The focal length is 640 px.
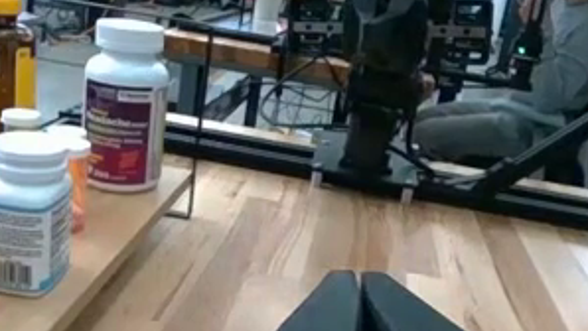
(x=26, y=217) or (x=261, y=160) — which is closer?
(x=26, y=217)

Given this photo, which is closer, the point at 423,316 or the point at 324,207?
the point at 423,316

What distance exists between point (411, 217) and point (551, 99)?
1.355 meters

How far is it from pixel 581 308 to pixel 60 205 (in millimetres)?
436

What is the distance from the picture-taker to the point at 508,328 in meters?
0.492

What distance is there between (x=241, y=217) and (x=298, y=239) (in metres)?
0.063

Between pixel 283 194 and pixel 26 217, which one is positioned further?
pixel 283 194

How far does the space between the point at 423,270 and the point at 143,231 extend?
250 millimetres

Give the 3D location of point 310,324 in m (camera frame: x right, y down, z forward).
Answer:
(0.002, 0.021, 0.082)

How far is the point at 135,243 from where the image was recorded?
45.0 cm

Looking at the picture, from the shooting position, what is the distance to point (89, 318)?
1.372 feet

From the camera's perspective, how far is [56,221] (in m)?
0.353

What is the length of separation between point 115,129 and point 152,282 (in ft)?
0.396

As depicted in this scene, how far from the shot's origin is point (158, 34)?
0.499m

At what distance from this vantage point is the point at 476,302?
0.523 m

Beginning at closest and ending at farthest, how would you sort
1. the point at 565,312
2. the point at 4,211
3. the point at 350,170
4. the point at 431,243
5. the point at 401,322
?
the point at 401,322 → the point at 4,211 → the point at 565,312 → the point at 431,243 → the point at 350,170

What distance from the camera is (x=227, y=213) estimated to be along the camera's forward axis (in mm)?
621

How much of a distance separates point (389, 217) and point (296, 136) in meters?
0.227

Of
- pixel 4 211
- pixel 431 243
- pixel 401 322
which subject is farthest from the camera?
pixel 431 243

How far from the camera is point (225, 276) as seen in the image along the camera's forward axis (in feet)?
1.653

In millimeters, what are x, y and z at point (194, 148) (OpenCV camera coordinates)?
(-117, -19, 759)

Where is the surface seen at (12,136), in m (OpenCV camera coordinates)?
(-0.155, -0.015, 0.356)

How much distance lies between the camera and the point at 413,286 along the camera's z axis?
533mm
